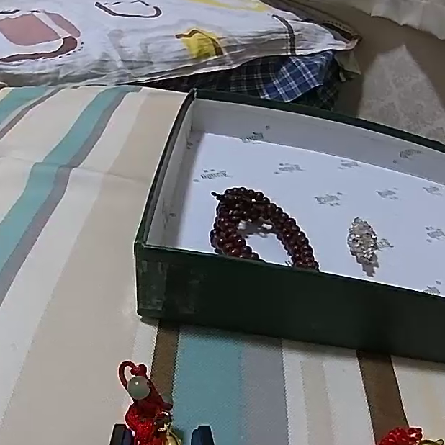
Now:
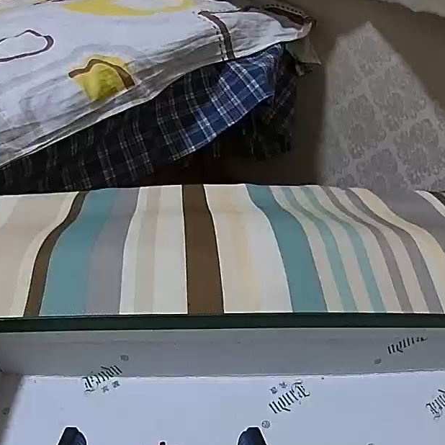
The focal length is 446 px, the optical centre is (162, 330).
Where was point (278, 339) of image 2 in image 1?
[344, 131]
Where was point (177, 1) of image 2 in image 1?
[253, 5]
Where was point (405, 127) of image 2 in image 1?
[422, 132]
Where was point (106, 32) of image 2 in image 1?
[202, 14]
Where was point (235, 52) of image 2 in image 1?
[297, 50]
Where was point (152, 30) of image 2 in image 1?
[237, 20]
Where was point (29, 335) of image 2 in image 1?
[219, 103]
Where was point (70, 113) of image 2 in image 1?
[176, 62]
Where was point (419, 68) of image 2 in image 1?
[439, 85]
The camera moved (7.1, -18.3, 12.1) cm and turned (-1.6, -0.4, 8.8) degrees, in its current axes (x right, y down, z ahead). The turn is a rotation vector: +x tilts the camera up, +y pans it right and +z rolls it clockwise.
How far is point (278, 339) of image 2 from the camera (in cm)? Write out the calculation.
Same point in image 1: (344, 131)
Lens distortion: too large to triangulate
Depth ≈ 16.7 cm
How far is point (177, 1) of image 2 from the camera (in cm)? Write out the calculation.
Same point in image 1: (253, 5)
Lens distortion: too large to triangulate
Depth ≈ 66.4 cm
